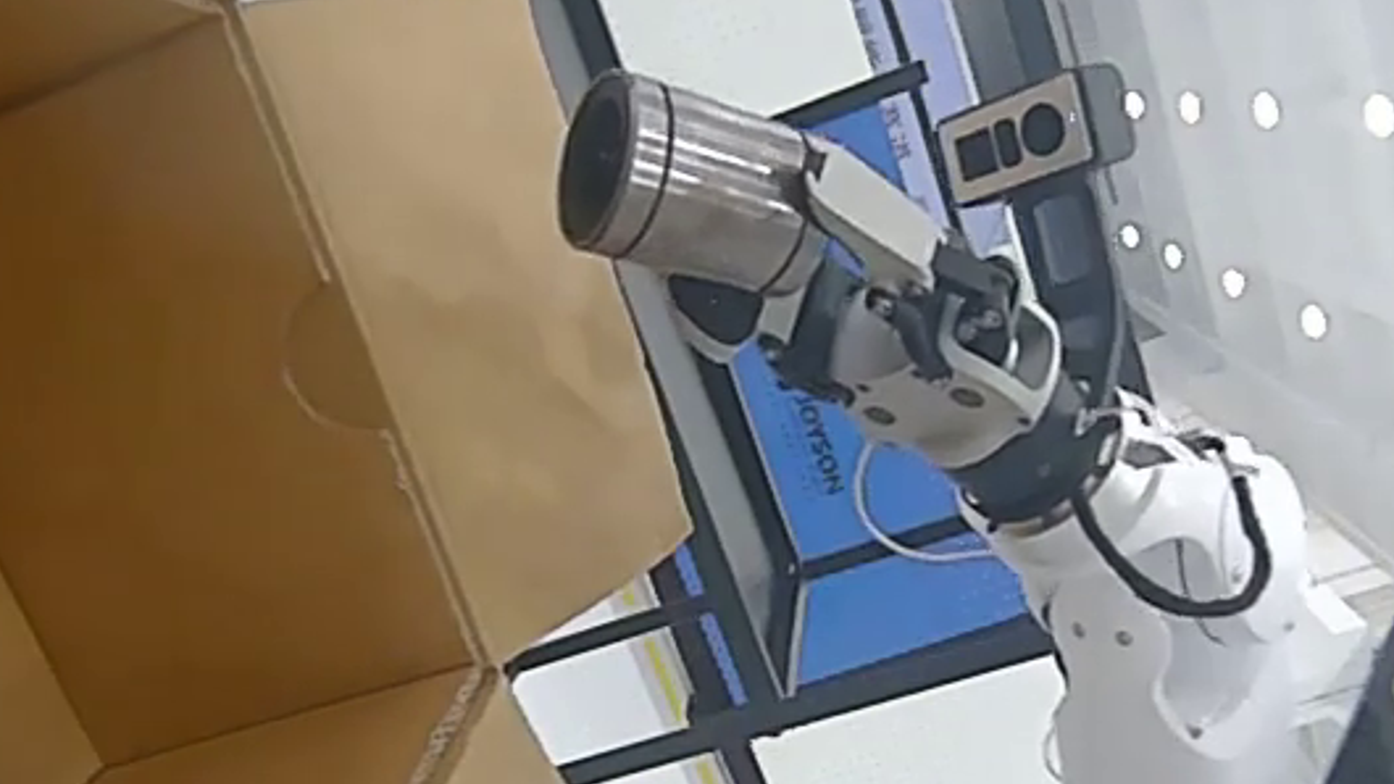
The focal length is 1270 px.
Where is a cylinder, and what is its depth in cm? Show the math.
Location: (674, 180)
Opposite edges: (562, 147), (813, 227)
Span in pixels = √((813 - 562)² + (227 - 147)²) = 263 px
Physical span ≈ 7.8 cm
Distance = focal length · physical span / span in pixels = 1270 · 7.8 / 263 = 37.7 cm
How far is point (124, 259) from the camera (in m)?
0.402
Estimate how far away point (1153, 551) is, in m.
0.478
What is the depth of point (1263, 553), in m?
0.482
